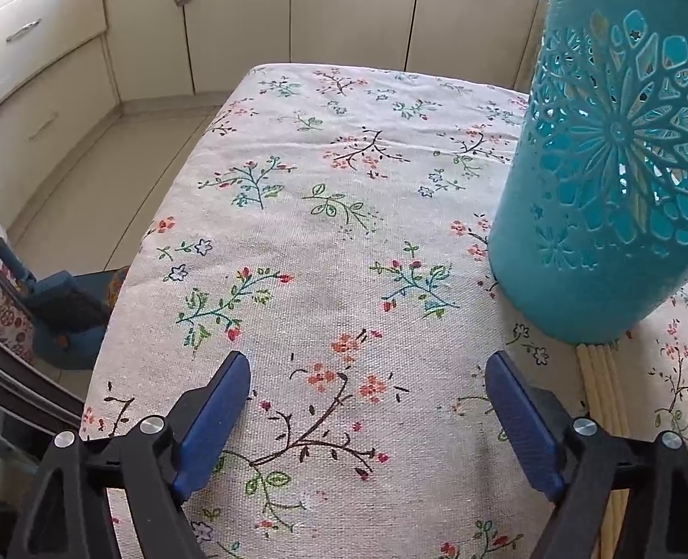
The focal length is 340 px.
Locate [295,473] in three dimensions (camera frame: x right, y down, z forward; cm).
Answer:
(-1.7, 6.6, 10.3)

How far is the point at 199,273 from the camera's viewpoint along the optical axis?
5.85 inches

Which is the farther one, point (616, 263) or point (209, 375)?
point (209, 375)

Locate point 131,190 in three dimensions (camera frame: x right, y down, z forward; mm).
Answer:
(-613, -245, 821)

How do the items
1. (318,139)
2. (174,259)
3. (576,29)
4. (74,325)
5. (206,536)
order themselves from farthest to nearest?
(74,325)
(318,139)
(174,259)
(206,536)
(576,29)

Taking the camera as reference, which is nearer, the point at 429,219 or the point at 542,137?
the point at 542,137

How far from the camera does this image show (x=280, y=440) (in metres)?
0.109

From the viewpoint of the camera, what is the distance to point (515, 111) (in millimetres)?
274

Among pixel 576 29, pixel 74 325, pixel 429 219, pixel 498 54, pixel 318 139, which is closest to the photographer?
pixel 576 29

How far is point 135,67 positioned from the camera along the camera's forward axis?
90.3cm

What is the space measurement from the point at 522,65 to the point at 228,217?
3.624 feet

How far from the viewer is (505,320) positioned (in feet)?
0.472

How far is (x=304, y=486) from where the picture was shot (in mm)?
100

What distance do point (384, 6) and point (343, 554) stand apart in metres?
1.100

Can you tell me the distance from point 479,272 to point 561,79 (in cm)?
10.0

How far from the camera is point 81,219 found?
75.1 centimetres

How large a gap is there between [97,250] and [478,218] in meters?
0.865

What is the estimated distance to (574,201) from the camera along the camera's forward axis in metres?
0.095

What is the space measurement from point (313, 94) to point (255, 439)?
25.9 centimetres

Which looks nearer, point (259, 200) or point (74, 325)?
point (259, 200)

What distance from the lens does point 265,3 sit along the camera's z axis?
2.475 ft

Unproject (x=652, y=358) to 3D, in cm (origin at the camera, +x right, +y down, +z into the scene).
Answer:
(16.8, 4.7, 12.8)

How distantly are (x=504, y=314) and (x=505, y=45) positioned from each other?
1049mm
